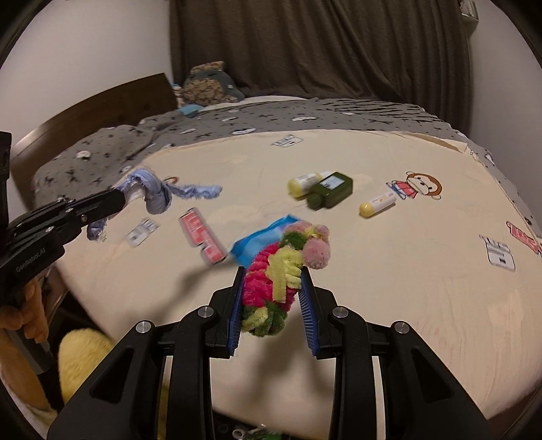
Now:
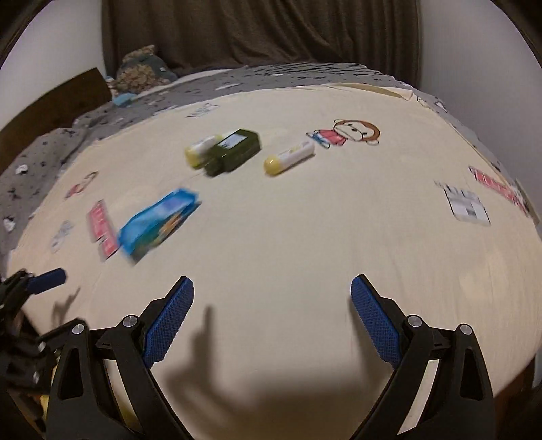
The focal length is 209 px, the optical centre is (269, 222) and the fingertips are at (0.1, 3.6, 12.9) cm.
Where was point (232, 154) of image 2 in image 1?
[334, 194]
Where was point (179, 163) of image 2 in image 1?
[279, 192]
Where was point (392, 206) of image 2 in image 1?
[448, 252]
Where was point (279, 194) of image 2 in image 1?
[373, 234]
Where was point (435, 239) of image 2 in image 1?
[475, 280]
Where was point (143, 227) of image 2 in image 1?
[262, 245]
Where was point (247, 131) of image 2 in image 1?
[342, 175]
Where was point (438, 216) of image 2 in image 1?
[478, 262]
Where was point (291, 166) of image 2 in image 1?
[379, 212]
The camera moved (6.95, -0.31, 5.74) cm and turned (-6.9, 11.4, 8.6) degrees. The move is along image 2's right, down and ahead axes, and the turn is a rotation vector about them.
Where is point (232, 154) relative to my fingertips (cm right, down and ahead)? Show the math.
Same point in image 1: (334, 194)
Lens distortion: too large to triangulate
Depth by eye ~ 24.0 cm
Right of the camera ~ -4.5 cm
Down from the camera ~ -8.2 cm
Offset = (right, down, depth) - fingertips = (-4.5, -8.2, 24.0) - (0.1, 3.6, 12.9) = (-4.6, -11.8, 11.1) cm
Would the fingertips close on that exact spot? no
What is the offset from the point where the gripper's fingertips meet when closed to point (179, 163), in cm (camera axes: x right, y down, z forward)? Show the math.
Same point in image 1: (279, 192)
Lens distortion: too large to triangulate
Depth by eye ~ 28.1 cm
Right of the camera ~ -13.4 cm
Down from the camera ~ -8.7 cm
Offset = (right, down, depth) - fingertips = (-13.4, -8.7, 28.1) - (0.1, 3.6, 12.9) = (-13.5, -12.3, 15.2) cm
Would the fingertips close on that exact spot? no
